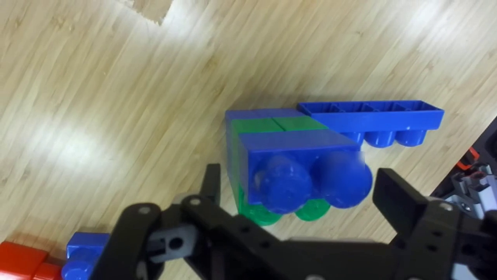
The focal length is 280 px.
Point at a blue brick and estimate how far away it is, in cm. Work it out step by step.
Pixel: (380, 121)
Edges: (370, 101), (371, 145)
Apparent size = √((371 − 370)² + (145 − 101)²) = 44 px
Actual size ≈ 4.1 cm
Depth = focal length × actual size ÷ apparent size = 280 × 4.1 ÷ 44 = 26.1 cm
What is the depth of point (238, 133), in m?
0.181
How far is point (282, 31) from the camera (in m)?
0.243
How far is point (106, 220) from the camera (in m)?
0.266
